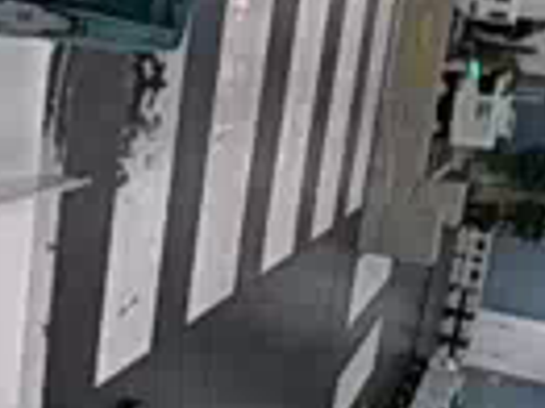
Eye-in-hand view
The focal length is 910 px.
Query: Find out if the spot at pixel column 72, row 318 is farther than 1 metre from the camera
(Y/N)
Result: Y
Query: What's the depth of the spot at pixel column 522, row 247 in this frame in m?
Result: Around 15.35 metres.
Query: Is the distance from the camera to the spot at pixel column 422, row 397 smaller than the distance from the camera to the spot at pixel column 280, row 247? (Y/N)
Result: N
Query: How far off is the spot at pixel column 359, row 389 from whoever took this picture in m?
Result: The spot at pixel column 359, row 389 sits about 8.38 metres away.
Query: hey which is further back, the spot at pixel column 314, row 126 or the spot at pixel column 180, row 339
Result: The spot at pixel column 314, row 126 is the farther one.
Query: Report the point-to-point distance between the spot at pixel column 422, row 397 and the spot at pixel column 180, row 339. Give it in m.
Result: That's roughly 8.85 metres.
